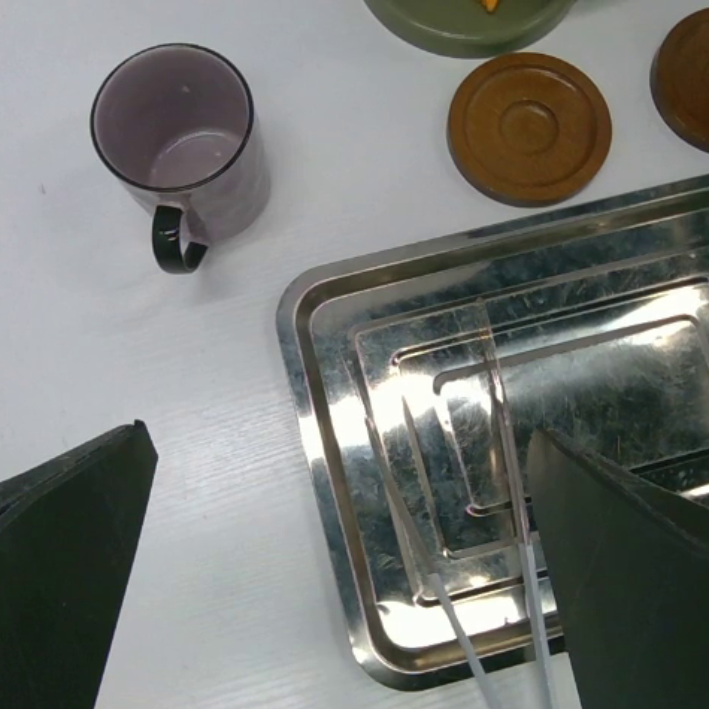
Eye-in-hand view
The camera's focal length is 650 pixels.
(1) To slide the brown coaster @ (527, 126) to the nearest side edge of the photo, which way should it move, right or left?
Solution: right
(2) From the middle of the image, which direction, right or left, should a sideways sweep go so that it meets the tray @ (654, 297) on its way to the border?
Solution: right
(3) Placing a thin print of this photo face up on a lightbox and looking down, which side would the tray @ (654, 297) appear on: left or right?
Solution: right
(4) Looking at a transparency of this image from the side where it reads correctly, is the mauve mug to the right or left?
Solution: left
